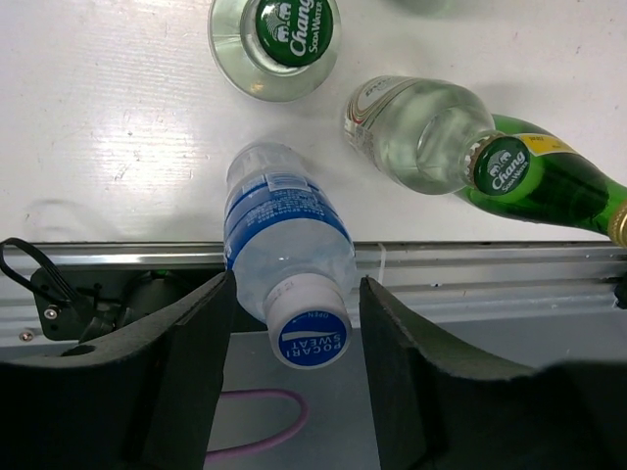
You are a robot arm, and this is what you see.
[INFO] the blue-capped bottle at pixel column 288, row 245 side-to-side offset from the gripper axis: left by 0.4 cm
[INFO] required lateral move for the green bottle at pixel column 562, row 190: right
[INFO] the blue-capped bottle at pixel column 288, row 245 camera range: 16.5 cm
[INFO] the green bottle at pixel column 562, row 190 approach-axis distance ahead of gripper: 7.4 cm
